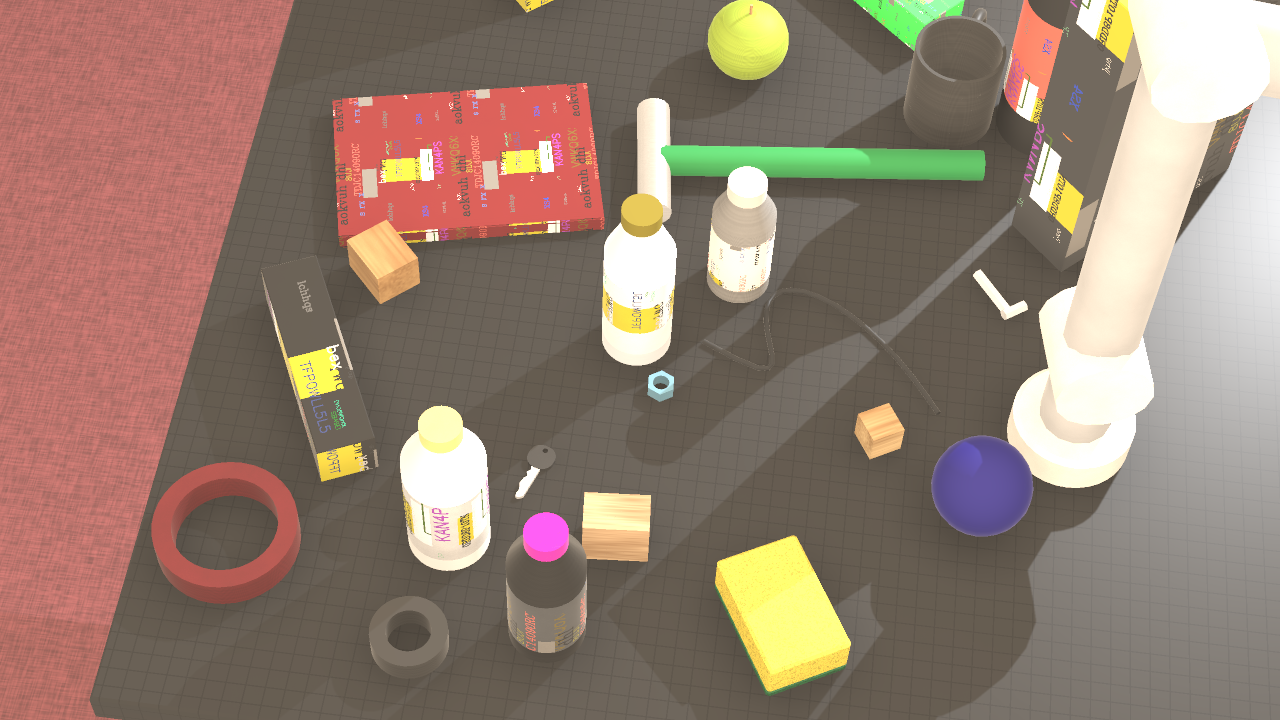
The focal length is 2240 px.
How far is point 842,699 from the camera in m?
1.559

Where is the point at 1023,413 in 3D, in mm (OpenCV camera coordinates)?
(284, 40, 1657)

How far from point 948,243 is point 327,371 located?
1.664 ft

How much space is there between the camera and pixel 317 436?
162.1cm

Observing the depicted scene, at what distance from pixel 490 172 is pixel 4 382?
3.835 feet

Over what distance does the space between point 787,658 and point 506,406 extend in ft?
1.004

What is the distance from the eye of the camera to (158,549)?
1584mm

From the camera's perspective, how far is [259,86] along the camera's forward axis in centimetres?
303.5

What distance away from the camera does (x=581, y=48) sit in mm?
1899

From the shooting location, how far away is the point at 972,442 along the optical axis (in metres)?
1.604

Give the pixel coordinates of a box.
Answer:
[319, 369]

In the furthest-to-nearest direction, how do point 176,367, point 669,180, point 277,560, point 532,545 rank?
1. point 176,367
2. point 669,180
3. point 277,560
4. point 532,545

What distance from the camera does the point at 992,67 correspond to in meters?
1.838

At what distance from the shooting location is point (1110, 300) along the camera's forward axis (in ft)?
4.927

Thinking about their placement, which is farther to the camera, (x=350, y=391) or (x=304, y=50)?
(x=304, y=50)

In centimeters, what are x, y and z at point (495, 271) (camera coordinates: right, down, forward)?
(-11.4, -7.0, 176.2)

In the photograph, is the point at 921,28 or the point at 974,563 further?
the point at 921,28

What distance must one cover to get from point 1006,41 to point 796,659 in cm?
64.7
